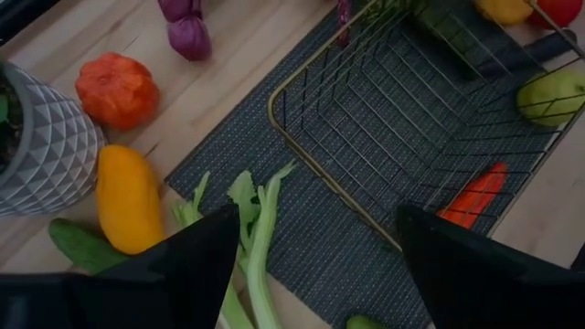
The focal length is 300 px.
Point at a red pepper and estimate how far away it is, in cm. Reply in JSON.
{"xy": [462, 211], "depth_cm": 35.8}
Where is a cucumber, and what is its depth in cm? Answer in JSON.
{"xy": [86, 248], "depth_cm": 29.3}
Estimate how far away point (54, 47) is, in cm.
33.9
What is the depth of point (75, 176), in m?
0.27
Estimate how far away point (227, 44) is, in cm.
37.2
